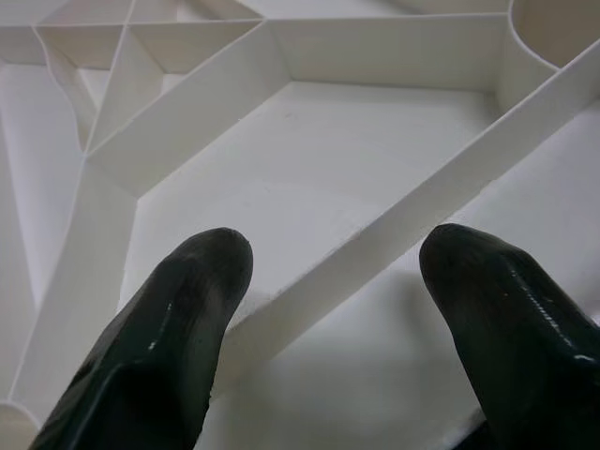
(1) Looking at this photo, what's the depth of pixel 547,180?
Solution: 0.121 m
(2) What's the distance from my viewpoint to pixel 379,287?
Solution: 0.121 m
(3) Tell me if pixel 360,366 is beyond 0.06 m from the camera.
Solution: Yes
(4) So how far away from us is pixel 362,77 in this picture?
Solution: 0.174 m
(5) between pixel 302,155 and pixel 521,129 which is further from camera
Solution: Pixel 302,155
